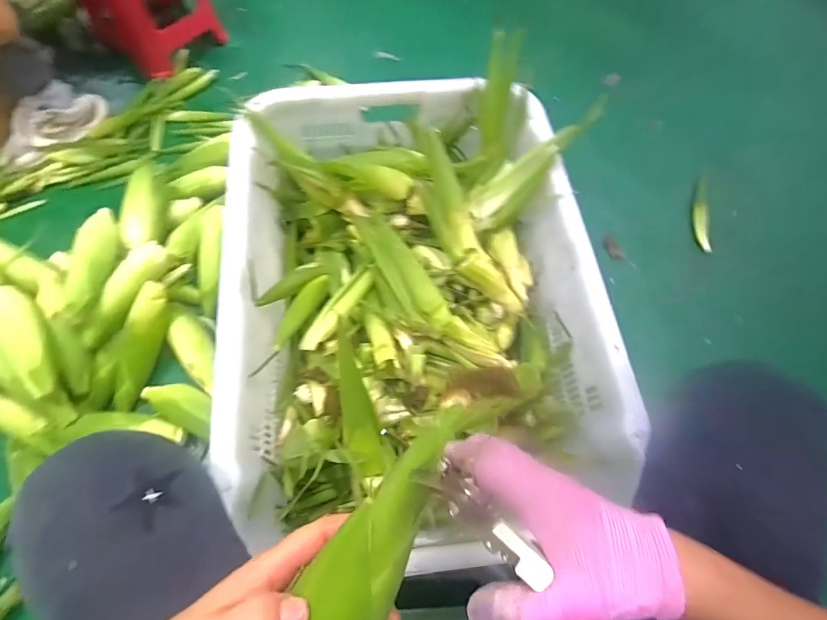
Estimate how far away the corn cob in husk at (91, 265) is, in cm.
79.5
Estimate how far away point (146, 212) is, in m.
0.857
